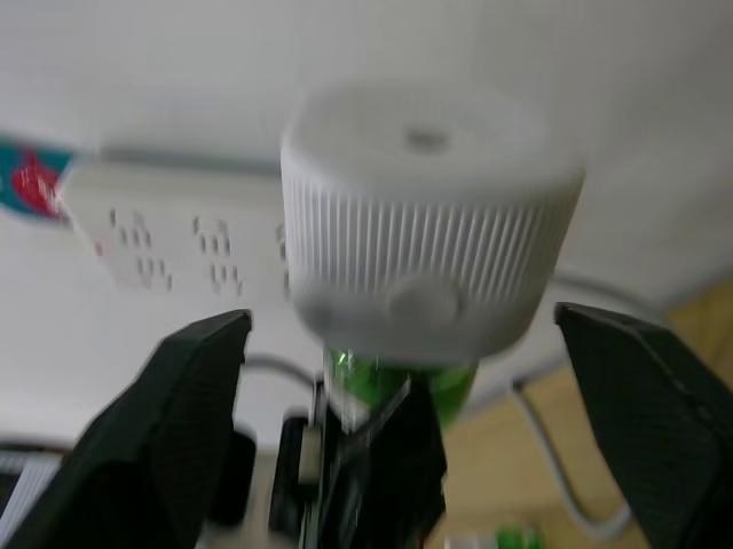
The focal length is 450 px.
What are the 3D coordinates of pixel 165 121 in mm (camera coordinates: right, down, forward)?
(-90, -69, 199)

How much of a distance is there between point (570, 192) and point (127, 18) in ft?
0.546

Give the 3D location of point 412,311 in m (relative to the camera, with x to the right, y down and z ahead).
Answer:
(0.008, 0.007, 0.081)

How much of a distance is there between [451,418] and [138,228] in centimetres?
18.7

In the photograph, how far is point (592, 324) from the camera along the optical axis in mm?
82

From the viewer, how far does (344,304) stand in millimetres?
82

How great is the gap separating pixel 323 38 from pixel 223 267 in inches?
5.24

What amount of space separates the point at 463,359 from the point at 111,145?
8.17 inches

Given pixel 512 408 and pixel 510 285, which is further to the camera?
pixel 512 408

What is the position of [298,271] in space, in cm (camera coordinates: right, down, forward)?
(-1.3, 0.0, 8.5)

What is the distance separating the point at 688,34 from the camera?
144mm

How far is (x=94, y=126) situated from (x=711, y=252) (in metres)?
0.315

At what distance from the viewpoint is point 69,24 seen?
16.3cm

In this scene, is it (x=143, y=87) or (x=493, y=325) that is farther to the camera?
(x=143, y=87)

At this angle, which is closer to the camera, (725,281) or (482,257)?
(482,257)

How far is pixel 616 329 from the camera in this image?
7.6 cm

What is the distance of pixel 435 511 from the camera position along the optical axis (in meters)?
0.084

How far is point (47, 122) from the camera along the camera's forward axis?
20.7cm

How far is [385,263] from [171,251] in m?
0.194

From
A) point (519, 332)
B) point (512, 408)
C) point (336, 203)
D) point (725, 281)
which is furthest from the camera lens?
point (512, 408)

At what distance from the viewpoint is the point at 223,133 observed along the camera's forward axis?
20.1cm

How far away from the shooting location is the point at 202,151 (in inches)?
8.34

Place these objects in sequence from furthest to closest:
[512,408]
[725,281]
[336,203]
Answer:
[512,408]
[725,281]
[336,203]
